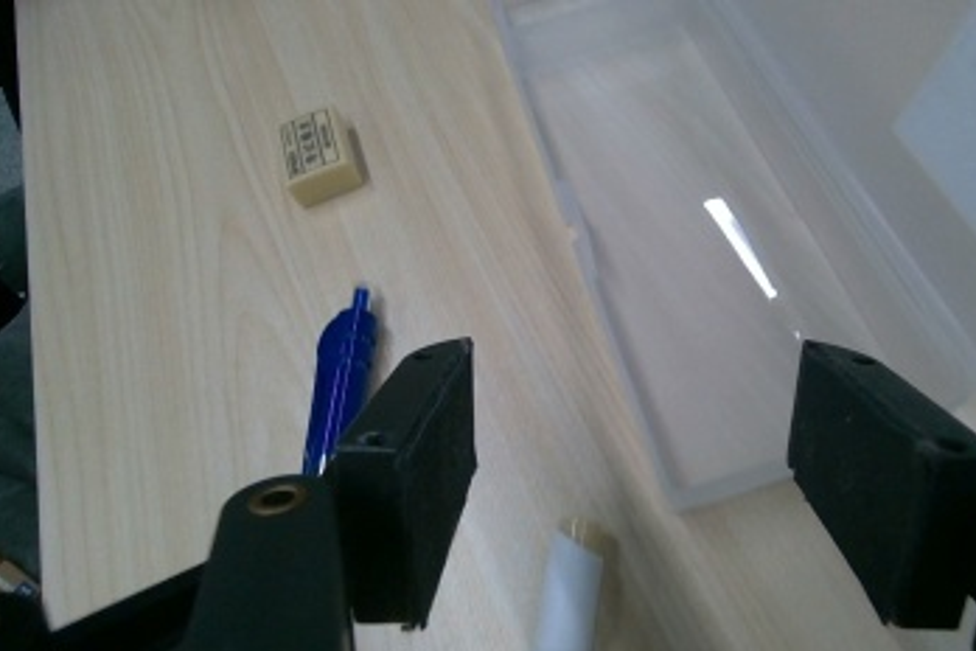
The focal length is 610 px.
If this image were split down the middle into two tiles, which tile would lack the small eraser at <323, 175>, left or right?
right
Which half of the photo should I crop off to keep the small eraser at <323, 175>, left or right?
right
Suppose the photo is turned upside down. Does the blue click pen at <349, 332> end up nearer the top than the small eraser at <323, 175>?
yes
